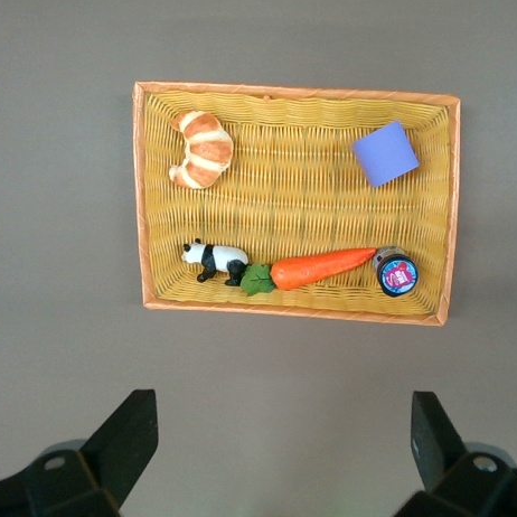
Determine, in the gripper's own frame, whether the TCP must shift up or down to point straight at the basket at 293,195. up
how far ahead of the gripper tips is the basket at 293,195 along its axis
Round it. 0.44 m
